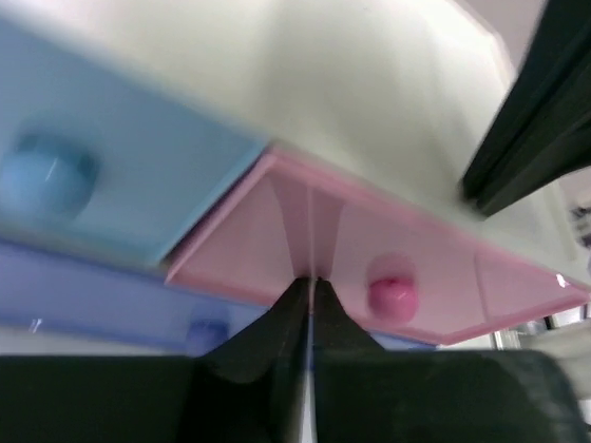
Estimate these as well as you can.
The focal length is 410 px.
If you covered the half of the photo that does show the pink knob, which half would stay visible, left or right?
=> Left
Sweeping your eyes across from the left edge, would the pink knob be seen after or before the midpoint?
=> After
